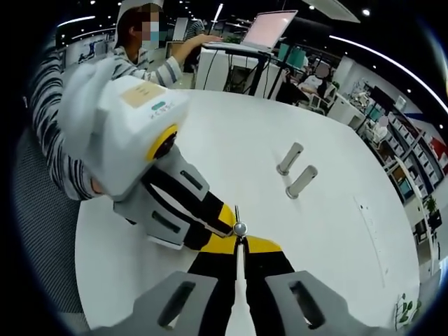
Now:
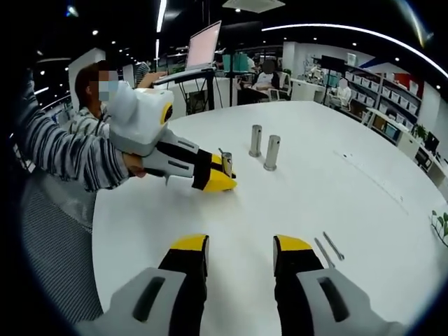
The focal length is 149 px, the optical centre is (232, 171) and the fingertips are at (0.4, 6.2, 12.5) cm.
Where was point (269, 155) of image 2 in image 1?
[297, 183]
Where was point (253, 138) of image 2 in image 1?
[289, 155]
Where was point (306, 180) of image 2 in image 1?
[319, 222]
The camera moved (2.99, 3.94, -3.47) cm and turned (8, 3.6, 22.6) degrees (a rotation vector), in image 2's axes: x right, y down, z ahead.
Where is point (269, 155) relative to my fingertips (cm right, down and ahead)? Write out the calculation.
Same point in image 1: (297, 183)
Lens distortion: small
Corrected for the turn = (297, 183) rotated by (-8, -3.6, -22.6) degrees = (291, 179)
Shift in y = 179 - 155 = 24 px
Pixels from centre = 179 - 171 = 8 px
Depth = (focal length · move down - pixels from centre · move ahead) / shift = (149 · 3.94 - 8 · (-3.47)) / 24 = (587.06 - (-27.76)) / 24 = 614.82 / 24 = 25.6 cm
Right of the camera ≈ 6.5 cm
Down from the camera ≈ -2.8 cm
Offset = (right, down, depth) - fingertips = (6.5, -2.8, 25.6) - (0.4, 6.2, 12.5) = (6.1, -9.0, 13.1) cm
Between the fingers? no
